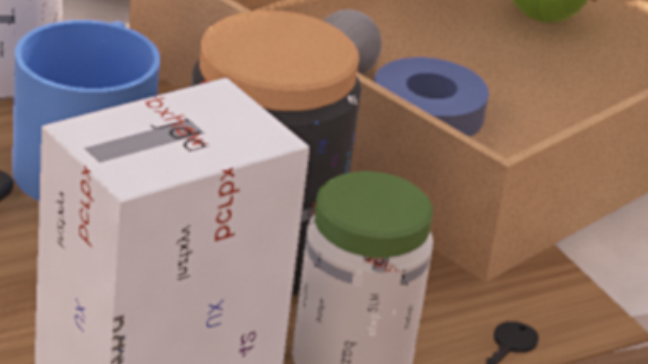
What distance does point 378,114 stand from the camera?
106.6cm

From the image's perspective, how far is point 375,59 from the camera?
1199 millimetres

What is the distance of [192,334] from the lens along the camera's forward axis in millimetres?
866

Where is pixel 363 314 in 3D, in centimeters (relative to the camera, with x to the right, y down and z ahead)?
(1.9, 6.3, 91.7)

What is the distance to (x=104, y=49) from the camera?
3.591 ft

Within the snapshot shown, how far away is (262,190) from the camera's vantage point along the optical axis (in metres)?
0.845

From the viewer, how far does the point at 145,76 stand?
3.420 feet

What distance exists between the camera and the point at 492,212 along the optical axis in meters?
1.027

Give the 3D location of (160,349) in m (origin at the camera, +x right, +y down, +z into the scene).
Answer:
(-0.073, 0.075, 0.858)

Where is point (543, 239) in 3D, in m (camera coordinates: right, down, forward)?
(0.122, 0.032, 1.074)

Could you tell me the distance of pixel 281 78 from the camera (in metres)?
0.947

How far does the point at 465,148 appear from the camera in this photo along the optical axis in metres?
1.026
